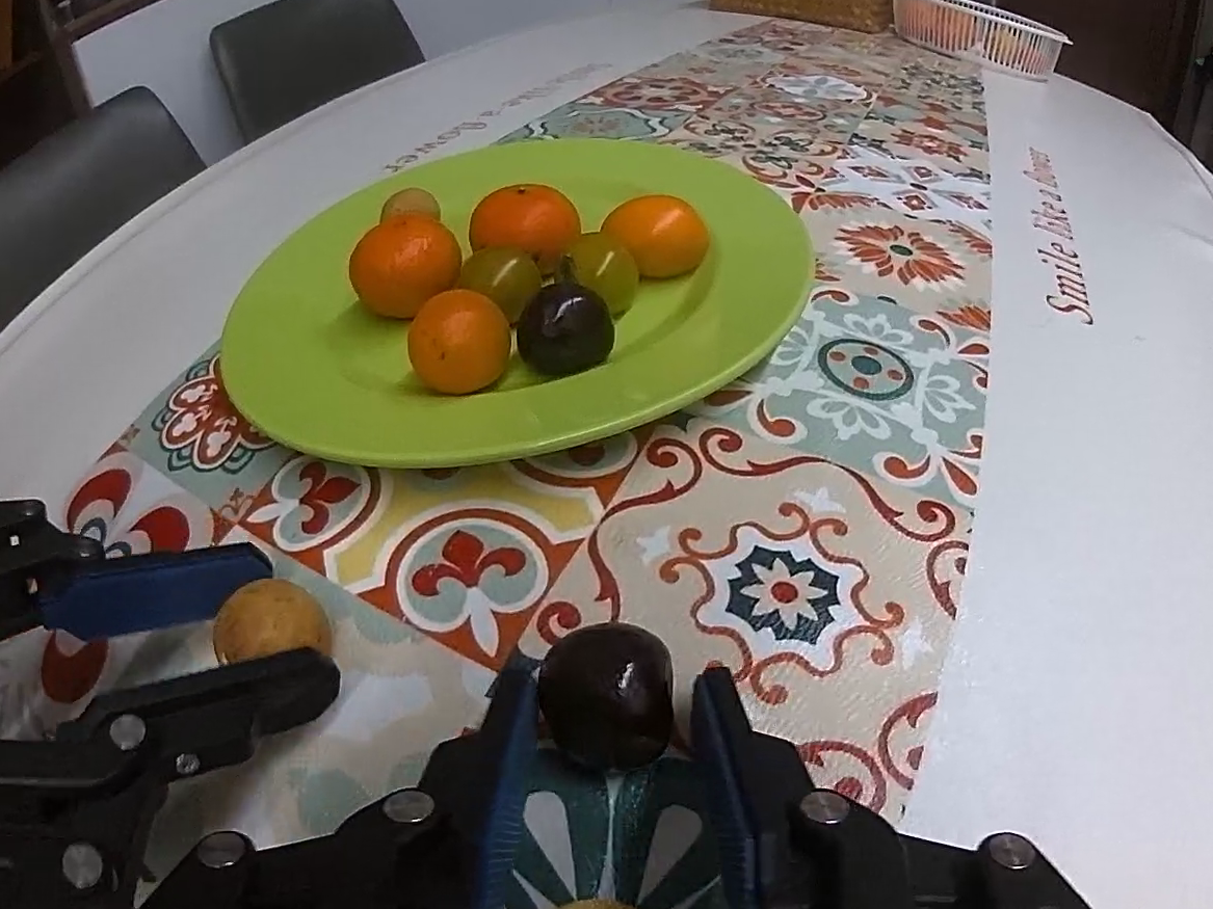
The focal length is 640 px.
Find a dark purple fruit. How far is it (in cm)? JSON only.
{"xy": [607, 676], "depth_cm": 11.4}
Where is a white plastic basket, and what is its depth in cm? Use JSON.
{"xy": [966, 29], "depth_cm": 55.2}
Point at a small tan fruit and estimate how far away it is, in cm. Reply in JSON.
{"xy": [267, 615], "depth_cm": 12.2}
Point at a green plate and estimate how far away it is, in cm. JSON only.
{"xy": [319, 371], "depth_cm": 19.2}
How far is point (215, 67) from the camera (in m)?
0.688
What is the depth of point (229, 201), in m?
0.358
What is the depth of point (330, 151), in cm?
38.8
